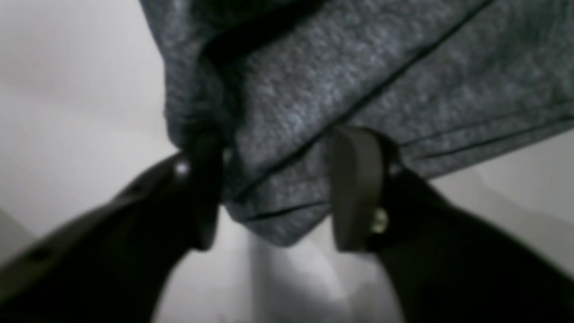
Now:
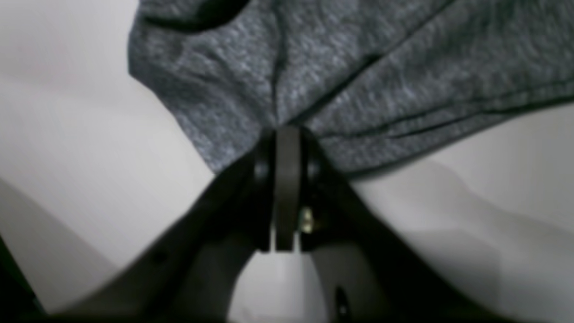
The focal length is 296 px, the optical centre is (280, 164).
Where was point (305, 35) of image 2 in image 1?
[334, 26]
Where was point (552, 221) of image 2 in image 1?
out of view
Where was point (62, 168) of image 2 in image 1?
[48, 171]
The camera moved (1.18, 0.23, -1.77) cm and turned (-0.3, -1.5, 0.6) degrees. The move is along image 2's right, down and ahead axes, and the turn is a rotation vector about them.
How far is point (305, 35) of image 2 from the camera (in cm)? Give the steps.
Same point in image 1: (334, 26)
Lens distortion: small
With the camera's turn undone = (334, 26) rotated by (0.3, 1.5, -0.6) degrees = (341, 23)
Parallax in x = 341 − 305 = 36 px
Pixels from centre = 341 − 280 = 61 px
Depth = (focal length × move right − pixels from centre × move ahead) / parallax = (296 × 1.18 − 61 × (-1.77)) / 36 = (349.28 − (-107.97)) / 36 = 457.25 / 36 = 12.7 cm
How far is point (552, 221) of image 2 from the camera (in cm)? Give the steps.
Same point in image 1: out of view, so can't triangulate
Depth by eye ≈ 11.2 cm
